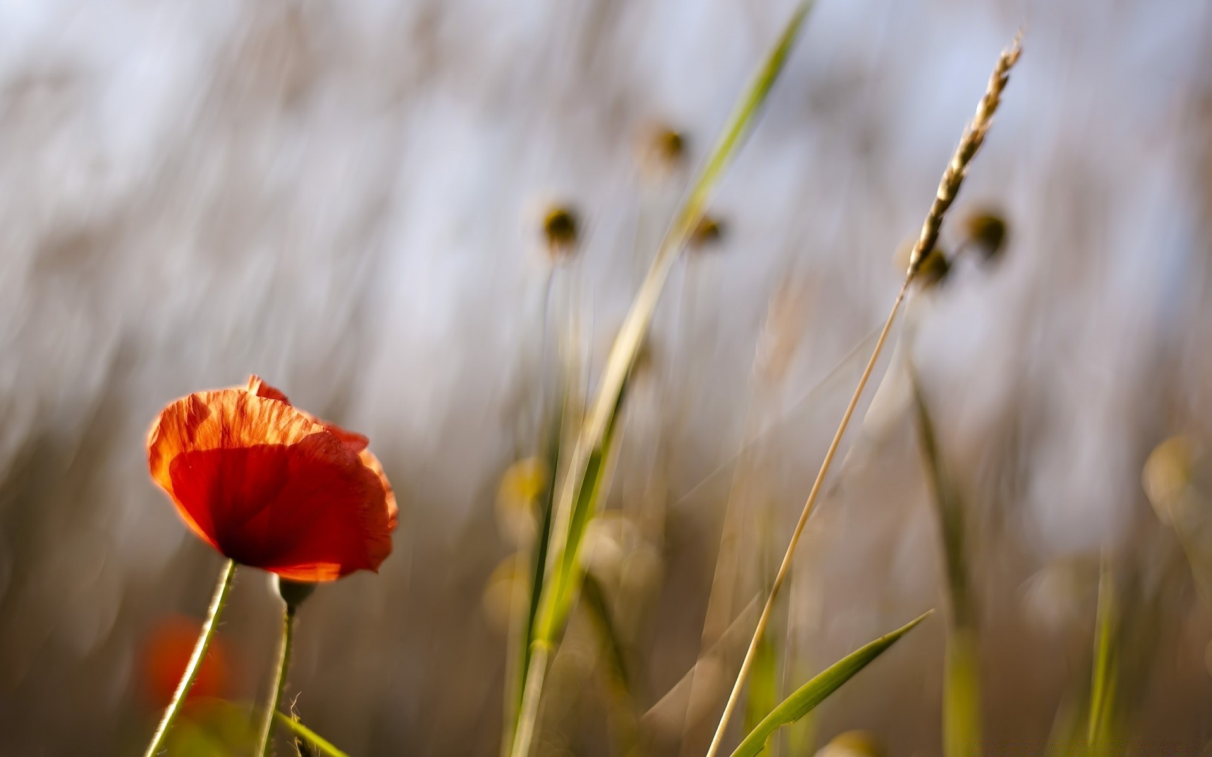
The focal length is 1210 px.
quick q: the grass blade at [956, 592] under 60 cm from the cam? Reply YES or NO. YES.
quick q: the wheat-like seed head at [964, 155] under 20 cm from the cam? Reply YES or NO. NO.
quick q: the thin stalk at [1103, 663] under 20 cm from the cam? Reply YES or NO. NO.
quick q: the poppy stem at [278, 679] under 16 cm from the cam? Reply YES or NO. NO.
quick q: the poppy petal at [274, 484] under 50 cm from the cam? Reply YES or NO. YES.
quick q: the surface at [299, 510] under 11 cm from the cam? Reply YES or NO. NO.
